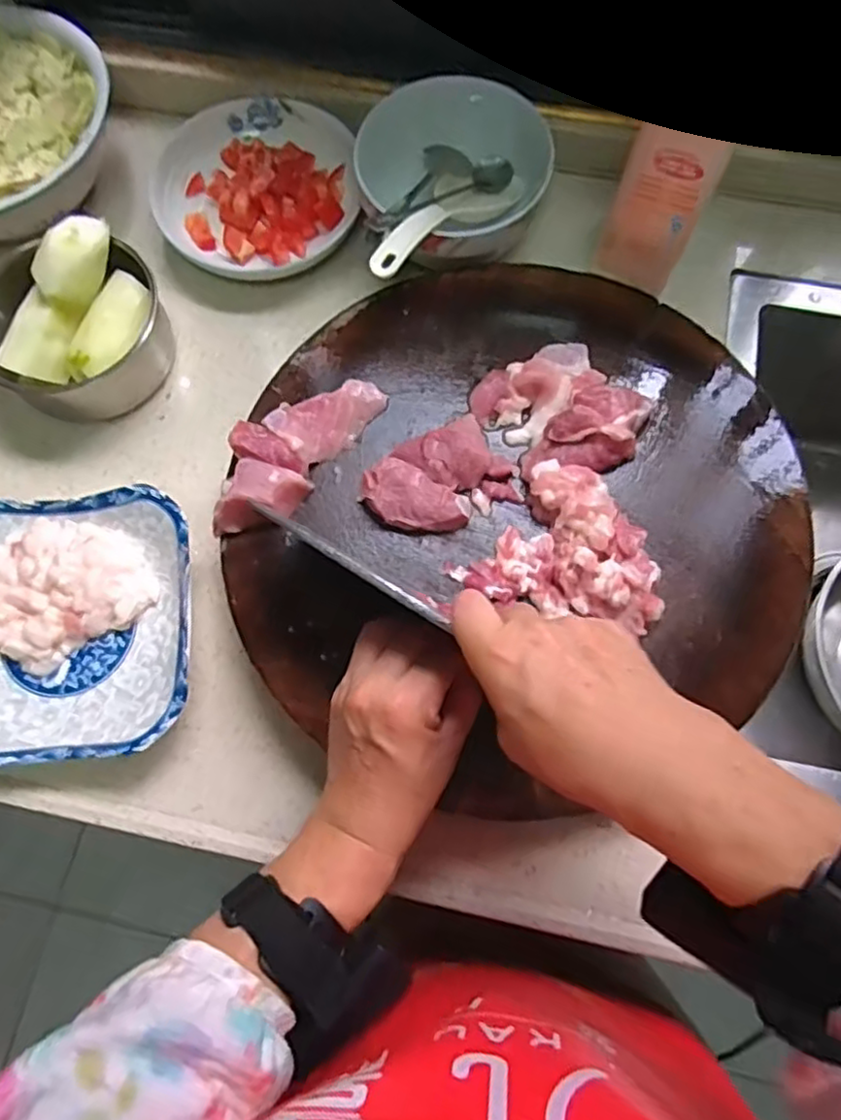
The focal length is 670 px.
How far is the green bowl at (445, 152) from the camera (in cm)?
52.4
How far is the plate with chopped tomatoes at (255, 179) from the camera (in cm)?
56.6
